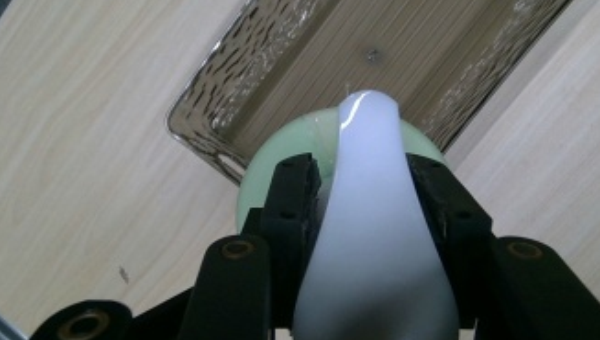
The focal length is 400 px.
Prompt: Find the bin and give the pixel. If something is missing from the image, reply "can't see it".
Response: [237, 85]

